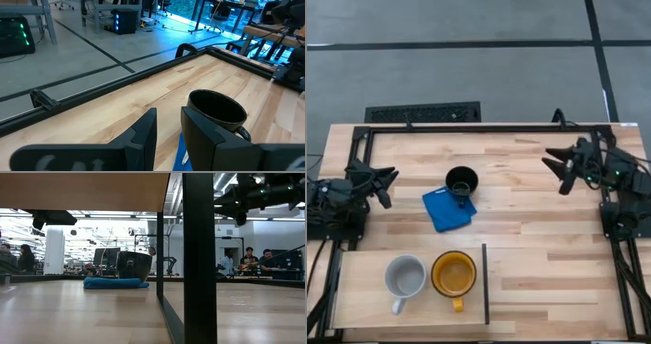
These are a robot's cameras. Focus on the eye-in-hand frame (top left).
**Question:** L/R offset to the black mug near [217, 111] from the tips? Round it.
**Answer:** right by 13 centimeters

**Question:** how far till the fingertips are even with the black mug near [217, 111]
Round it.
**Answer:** 21 centimeters

